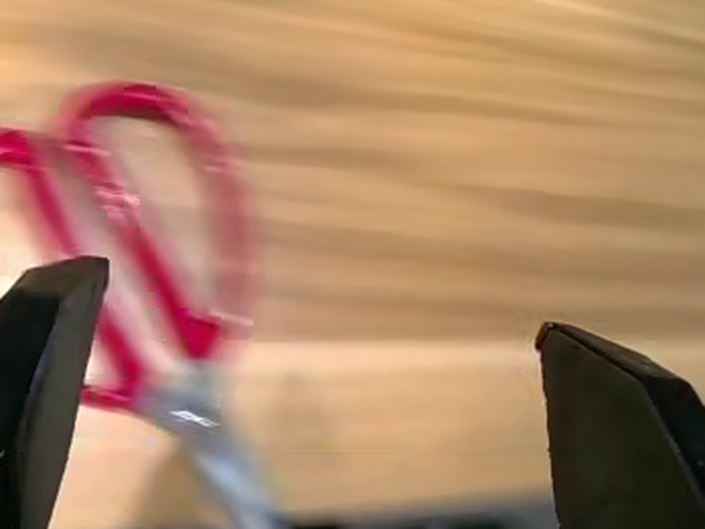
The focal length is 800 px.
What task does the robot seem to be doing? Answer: Possibly reaching for the scissors
Checking: how far is the scissors seen at x=169, y=294 from my camera right now? A rough figure will do. Answer: Roughly 22 centimetres
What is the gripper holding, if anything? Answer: Nothing that can be seen
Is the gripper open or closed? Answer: The gripper is open.
